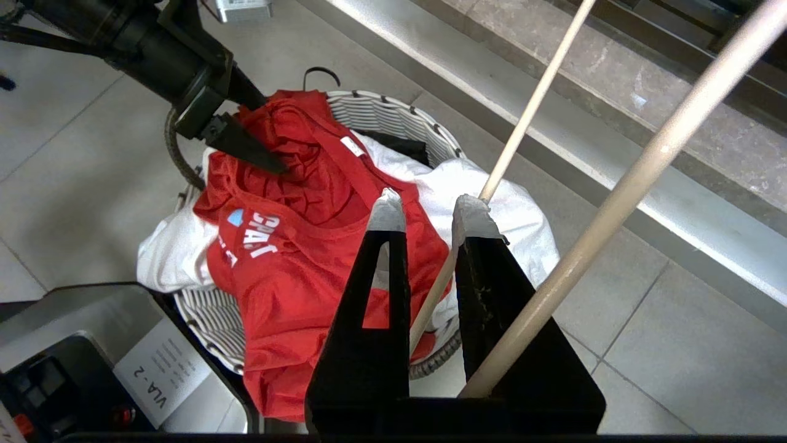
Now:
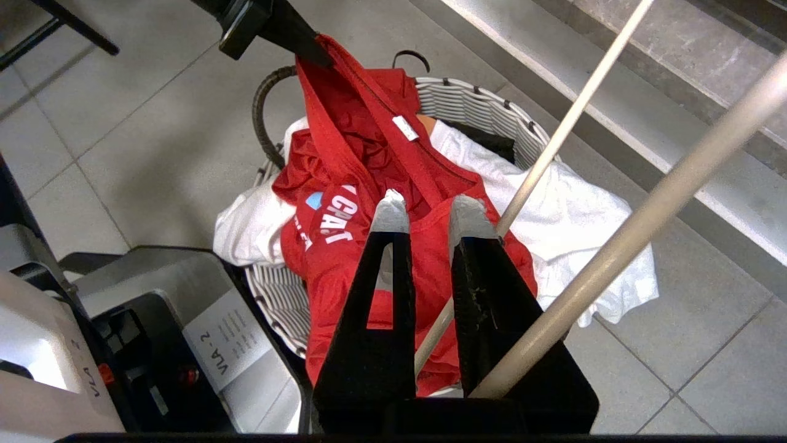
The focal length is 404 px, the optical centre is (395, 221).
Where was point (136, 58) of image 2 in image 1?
[39, 93]
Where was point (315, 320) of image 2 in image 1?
[248, 335]
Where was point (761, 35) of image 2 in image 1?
[622, 36]
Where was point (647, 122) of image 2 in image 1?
[546, 117]
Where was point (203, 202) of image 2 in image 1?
[128, 235]
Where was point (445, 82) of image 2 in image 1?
[354, 94]
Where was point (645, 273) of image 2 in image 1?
[548, 250]
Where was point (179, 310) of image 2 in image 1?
[108, 349]
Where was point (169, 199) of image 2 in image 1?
[89, 237]
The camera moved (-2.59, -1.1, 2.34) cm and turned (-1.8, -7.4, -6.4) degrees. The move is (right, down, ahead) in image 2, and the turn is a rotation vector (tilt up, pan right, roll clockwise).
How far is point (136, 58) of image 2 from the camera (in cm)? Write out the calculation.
Match in image 1: (39, 93)
Lens distortion: small
With the camera's turn undone = (39, 93) rotated by (1.8, 7.4, 6.4) degrees = (134, 59)
Shift in x = 134 - 136 = -2 px, too small to triangulate
Depth ~ 100.4 cm
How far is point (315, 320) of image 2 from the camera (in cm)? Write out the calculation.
Match in image 1: (248, 335)
Lens distortion: small
With the camera's turn undone = (248, 335) rotated by (1.8, 7.4, 6.4) degrees = (295, 304)
Shift in x = 295 - 315 = -20 px
Pixels from centre = 295 - 395 = -100 px
Depth = (focal length * move right - pixels from centre * move ahead) / shift = (404 * (-2.59) - (-100) * 2.34) / (-20) = (-1046.36 - (-234)) / (-20) = -812.36 / (-20) = 40.6 cm
